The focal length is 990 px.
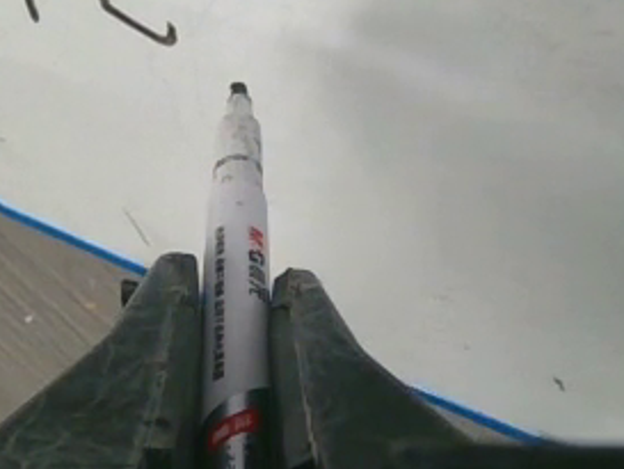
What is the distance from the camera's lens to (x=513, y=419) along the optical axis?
0.297 m

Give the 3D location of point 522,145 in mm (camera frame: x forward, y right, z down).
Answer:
(209, 44, -19)

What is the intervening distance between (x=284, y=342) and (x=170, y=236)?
0.202 m

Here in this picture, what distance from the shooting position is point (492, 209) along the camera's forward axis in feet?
0.759

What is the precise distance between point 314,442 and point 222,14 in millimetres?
154

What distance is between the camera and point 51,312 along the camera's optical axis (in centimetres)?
39.0

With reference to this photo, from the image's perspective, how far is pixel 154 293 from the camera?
12.9 centimetres

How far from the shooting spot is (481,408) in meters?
0.299

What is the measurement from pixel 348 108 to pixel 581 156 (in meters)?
0.053

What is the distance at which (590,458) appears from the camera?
0.036m

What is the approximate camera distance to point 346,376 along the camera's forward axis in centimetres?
10.0

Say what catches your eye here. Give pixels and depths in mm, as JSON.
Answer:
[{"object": "white marker", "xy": [234, 229], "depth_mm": 150}]

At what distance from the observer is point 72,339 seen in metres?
0.386

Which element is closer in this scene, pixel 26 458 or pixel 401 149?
pixel 26 458

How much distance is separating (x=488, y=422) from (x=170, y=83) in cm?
14.0

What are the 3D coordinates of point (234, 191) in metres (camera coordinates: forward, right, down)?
(0.158, -0.013, -0.007)
